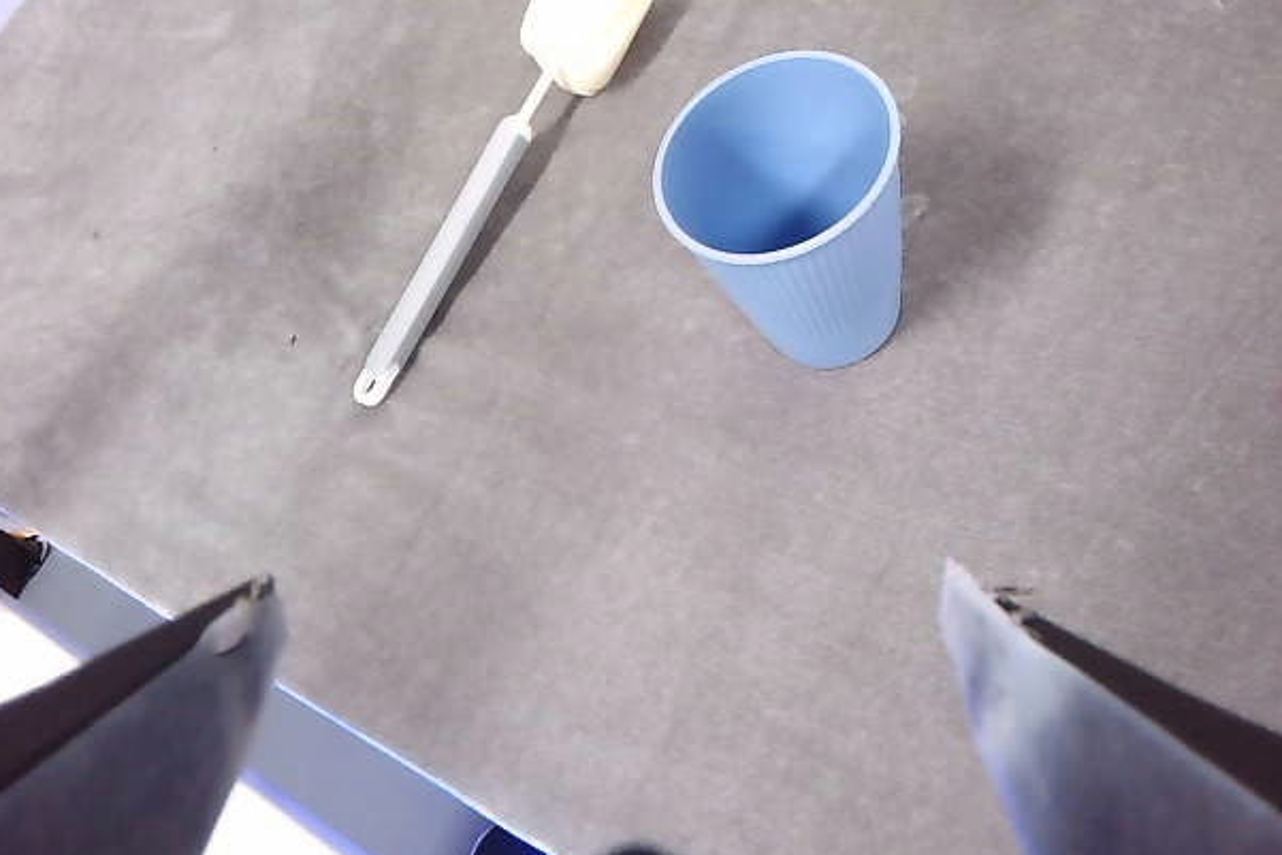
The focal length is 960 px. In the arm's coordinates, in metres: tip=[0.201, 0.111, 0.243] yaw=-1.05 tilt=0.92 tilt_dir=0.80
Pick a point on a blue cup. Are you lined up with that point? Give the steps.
Blue cup: pixel (779, 163)
Going straight down, the gripper lands at: (846, 811)
Gap right in the picture ≈ 0.008 m (measured in the arm's xy plane; from this camera angle, the point appears left of the landing spot)
Gap up in the picture ≈ 0.223 m
Picture right, in the arm's axes = (cos(yaw), sin(yaw)) = (cos(-1.05), sin(-1.05)) = (0.498, -0.867)
Picture up, in the arm's axes = (-sin(yaw), cos(yaw)) = (0.867, 0.498)
Move = gap right × picture right + gap up × picture up = 0.008 × (0.498, -0.867) + 0.223 × (0.867, 0.498) = (0.197, 0.104) m
Target = tip + move = (0.201, 0.111) + (0.197, 0.104) = (0.398, 0.215) m
Distance to move = √(0.197² + 0.104²) = 0.223 m
Lined up (within 0.02 m)? 0.223 ≥ 0.02, so no
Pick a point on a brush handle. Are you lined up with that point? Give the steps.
Brush handle: pixel (504, 152)
Going straight down, the gripper lands at: (846, 811)
Gap right in the picture ≈ -0.137 m
Gap up in the picture ≈ 0.312 m
Picture right, in the arm's axes = (cos(yaw), sin(yaw)) = (cos(-1.05), sin(-1.05)) = (0.498, -0.867)
Picture up, in the arm's axes = (-sin(yaw), cos(yaw)) = (0.867, 0.498)
Move = gap right × picture right + gap up × picture up = -0.137 × (0.498, -0.867) + 0.312 × (0.867, 0.498) = (0.202, 0.274) m
Target = tip + move = (0.201, 0.111) + (0.202, 0.274) = (0.403, 0.385) m
Distance to move = √(0.202² + 0.274²) = 0.340 m
Lined up (within 0.02 m)? 0.340 ≥ 0.02, so no
